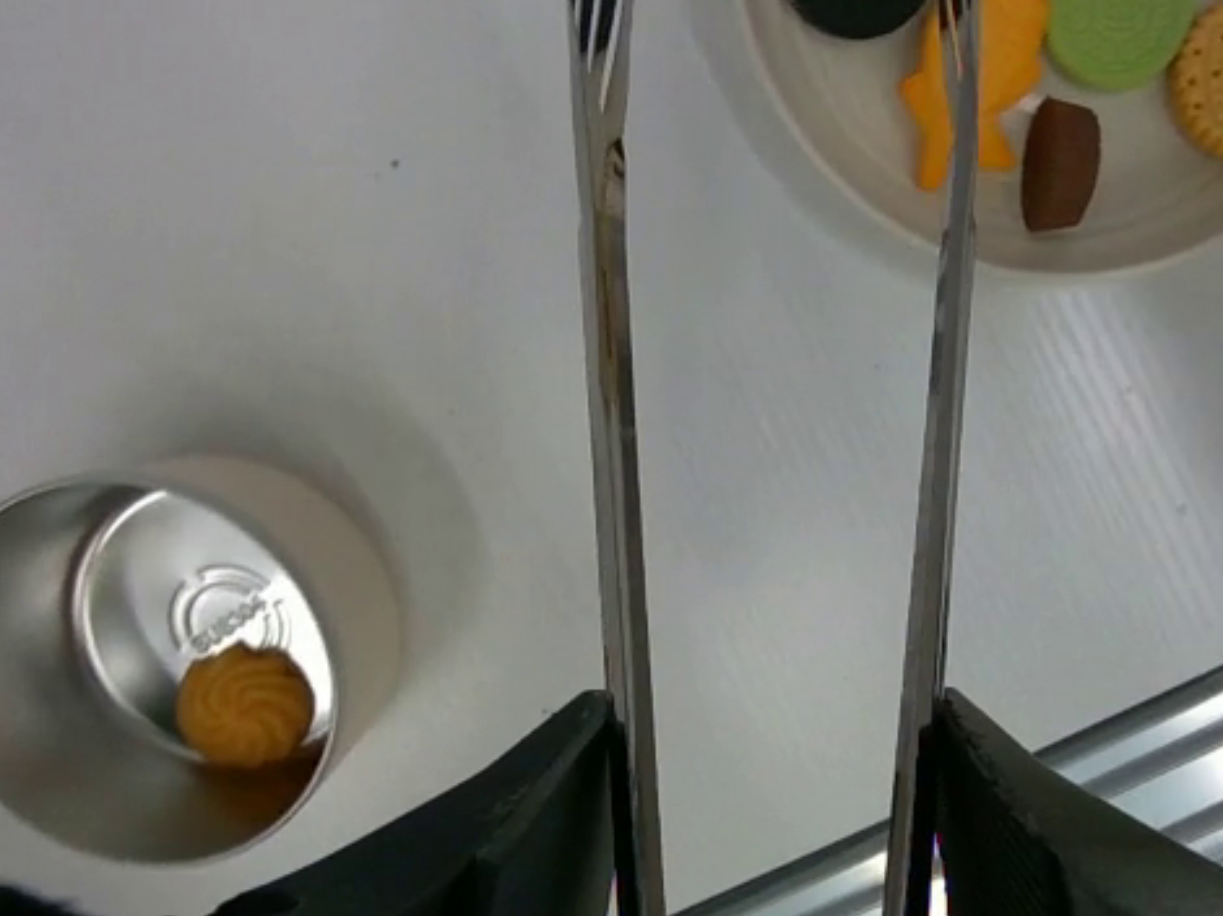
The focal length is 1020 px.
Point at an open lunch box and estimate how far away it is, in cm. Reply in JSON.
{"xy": [9, 664], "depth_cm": 30.6}
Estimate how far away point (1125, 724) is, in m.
0.359
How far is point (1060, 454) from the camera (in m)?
0.335
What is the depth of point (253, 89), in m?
0.303
